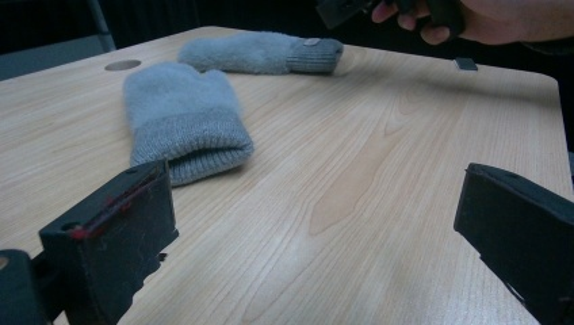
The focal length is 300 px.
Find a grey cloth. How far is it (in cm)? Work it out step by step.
Location: (182, 103)
Edges: (134, 136), (237, 103)
Apparent span = √((237 − 134)² + (136 − 103)²) = 108 px
True span ≈ 8.8 cm
Distance = focal length × true span ÷ apparent span = 300 × 8.8 ÷ 108 = 24.4 cm
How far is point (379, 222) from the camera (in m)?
0.175
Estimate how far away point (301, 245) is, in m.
0.164
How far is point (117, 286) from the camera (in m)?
0.065
